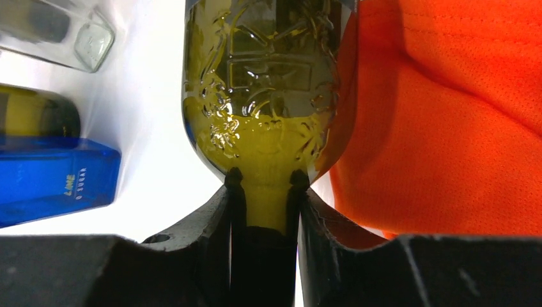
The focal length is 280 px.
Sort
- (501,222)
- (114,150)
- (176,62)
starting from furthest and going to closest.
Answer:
(114,150)
(176,62)
(501,222)

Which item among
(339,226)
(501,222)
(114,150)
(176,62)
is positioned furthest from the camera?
(114,150)

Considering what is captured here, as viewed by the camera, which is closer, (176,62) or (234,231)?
(234,231)

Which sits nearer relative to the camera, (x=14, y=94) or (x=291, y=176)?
(x=291, y=176)

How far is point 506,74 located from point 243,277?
12.3 cm

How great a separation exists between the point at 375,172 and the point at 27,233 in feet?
1.373

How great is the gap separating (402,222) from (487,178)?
0.039 metres

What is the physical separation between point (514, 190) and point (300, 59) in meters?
0.094

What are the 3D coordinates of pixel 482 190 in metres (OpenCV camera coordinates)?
(0.084, 0.014, 0.108)

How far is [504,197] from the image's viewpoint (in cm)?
10.5

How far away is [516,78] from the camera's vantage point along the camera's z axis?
0.099 meters

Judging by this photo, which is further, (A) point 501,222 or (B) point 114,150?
(B) point 114,150

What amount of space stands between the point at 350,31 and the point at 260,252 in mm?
87

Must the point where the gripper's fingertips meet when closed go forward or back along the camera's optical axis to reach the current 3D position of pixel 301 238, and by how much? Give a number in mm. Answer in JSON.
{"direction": "back", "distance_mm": 30}

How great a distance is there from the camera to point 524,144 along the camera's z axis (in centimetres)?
10.0

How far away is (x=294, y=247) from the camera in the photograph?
107mm

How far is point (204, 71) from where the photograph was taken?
0.098m

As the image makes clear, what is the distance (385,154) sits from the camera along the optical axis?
0.132 m

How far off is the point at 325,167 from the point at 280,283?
0.047 m

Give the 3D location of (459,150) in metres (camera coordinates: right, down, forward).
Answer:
(0.077, -0.002, 0.111)

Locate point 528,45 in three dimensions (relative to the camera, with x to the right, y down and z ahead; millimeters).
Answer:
(91, -38, 97)

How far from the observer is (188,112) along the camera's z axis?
106 mm

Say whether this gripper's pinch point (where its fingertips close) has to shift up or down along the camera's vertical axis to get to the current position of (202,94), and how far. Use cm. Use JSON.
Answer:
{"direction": "up", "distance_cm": 3.8}

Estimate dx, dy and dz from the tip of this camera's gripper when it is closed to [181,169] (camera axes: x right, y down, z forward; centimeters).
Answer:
(-7.7, -0.4, 9.7)

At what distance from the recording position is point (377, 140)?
0.135 metres

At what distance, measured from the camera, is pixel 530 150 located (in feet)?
0.325

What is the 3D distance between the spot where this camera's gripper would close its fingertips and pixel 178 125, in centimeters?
13.4
